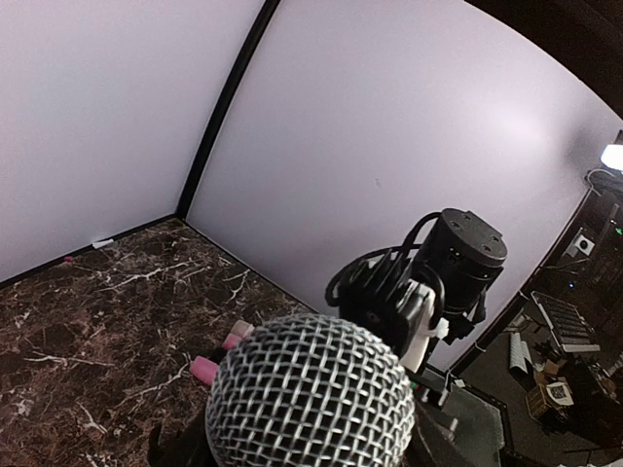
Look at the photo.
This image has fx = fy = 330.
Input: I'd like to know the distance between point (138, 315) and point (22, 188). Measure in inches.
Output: ~13.8 in
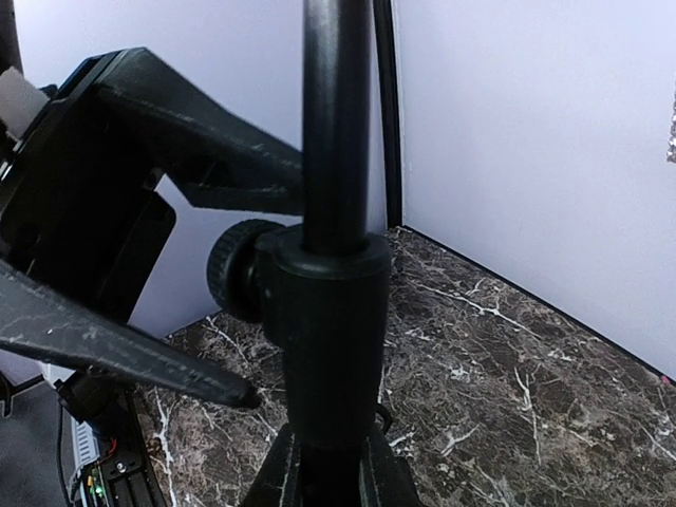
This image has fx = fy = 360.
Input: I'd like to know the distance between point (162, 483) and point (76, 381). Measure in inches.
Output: ~7.1 in
